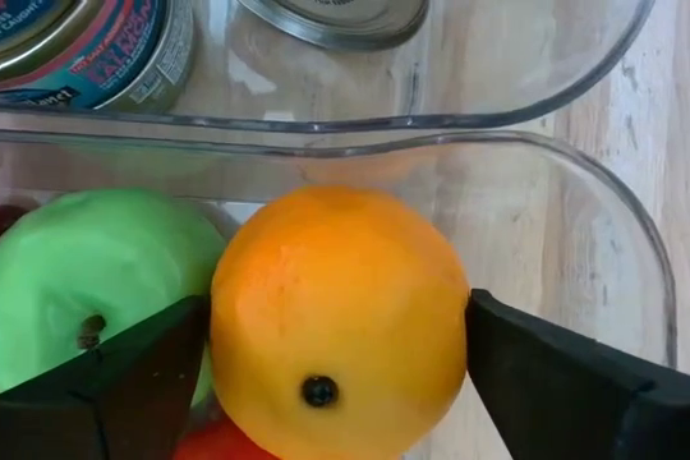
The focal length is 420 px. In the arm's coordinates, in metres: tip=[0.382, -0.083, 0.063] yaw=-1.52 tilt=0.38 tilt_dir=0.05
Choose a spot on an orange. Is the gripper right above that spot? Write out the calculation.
Orange: pixel (340, 318)
Going straight down, the gripper lands at: (329, 306)
Error right in the picture ≈ 0.000 m
Error up in the picture ≈ 0.001 m
Picture right, in the arm's axes = (cos(yaw), sin(yaw)) = (cos(-1.52), sin(-1.52)) = (0.051, -0.999)
Picture up, in the arm's axes = (-sin(yaw), cos(yaw)) = (0.999, 0.051)
Move = error right × picture right + error up × picture up = 0.000 × (0.051, -0.999) + 0.001 × (0.999, 0.051) = (0.001, 0.000) m
New position = tip + move = (0.382, -0.083) + (0.001, 0.000) = (0.383, -0.083) m
Length of the move = √(0.001² + 0.000²) = 0.001 m
Lined up (within 0.02 m)? 0.001 < 0.02, so yes
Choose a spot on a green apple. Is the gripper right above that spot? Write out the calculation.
Green apple: pixel (88, 288)
Going straight down, the gripper lands at: (329, 306)
Error right in the picture ≈ -0.061 m
Error up in the picture ≈ 0.005 m
Picture right, in the arm's axes = (cos(yaw), sin(yaw)) = (cos(-1.52), sin(-1.52)) = (0.051, -0.999)
Picture up, in the arm's axes = (-sin(yaw), cos(yaw)) = (0.999, 0.051)
Move = error right × picture right + error up × picture up = -0.061 × (0.051, -0.999) + 0.005 × (0.999, 0.051) = (0.002, 0.061) m
New position = tip + move = (0.382, -0.083) + (0.002, 0.061) = (0.384, -0.022) m
Length of the move = √(0.002² + 0.061²) = 0.061 m
Lined up (within 0.02 m)? 0.061 ≥ 0.02, so no
